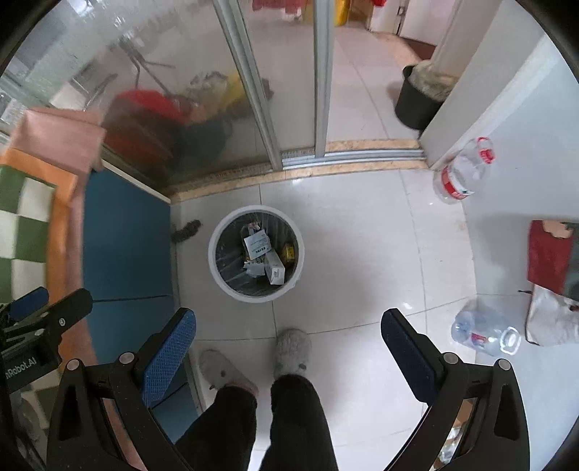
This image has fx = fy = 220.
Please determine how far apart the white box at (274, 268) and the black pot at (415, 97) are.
0.855m
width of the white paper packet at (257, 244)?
0.073m
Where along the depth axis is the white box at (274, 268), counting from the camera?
0.556m
